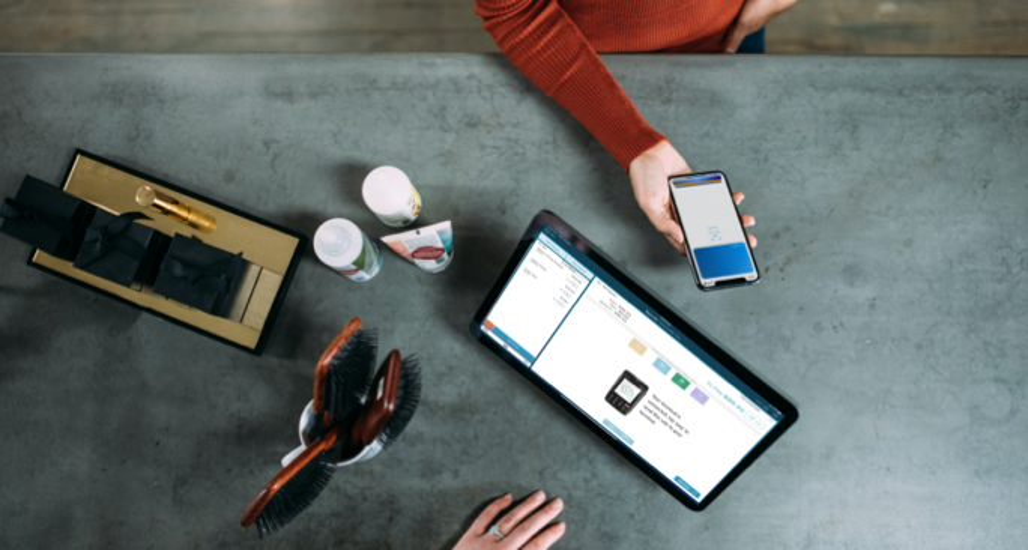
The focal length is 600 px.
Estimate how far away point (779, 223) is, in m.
0.769
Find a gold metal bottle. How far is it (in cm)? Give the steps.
Location: (175, 209)
Opposite edges: (136, 193), (215, 227)
Size in pixels = √((215 - 136)² + (227 - 193)²) = 86 px
True size ≈ 10.3 cm
Depth = focal length × true size / size in pixels = 600 × 10.3 / 86 = 71.9 cm
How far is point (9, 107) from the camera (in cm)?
82.8
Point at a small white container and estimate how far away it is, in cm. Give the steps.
Location: (347, 250)
Opposite edges: (319, 227), (376, 274)
Size in pixels = √((376 - 319)² + (274 - 227)²) = 74 px
True size ≈ 8.4 cm
Depth = focal length × true size / size in pixels = 600 × 8.4 / 74 = 68.1 cm
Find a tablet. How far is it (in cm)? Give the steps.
Location: (627, 364)
Opposite edges: (504, 268), (750, 463)
Size in pixels = √((750 - 504)² + (463 - 268)²) = 314 px
True size ≈ 34.1 cm
Depth = focal length × true size / size in pixels = 600 × 34.1 / 314 = 65.2 cm
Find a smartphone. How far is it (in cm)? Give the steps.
Location: (713, 232)
Opposite edges: (690, 175), (734, 286)
Size in pixels = √((734 - 690)² + (286 - 175)²) = 119 px
True size ≈ 14.3 cm
Depth = focal length × true size / size in pixels = 600 × 14.3 / 119 = 72.1 cm
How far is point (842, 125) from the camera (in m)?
0.780
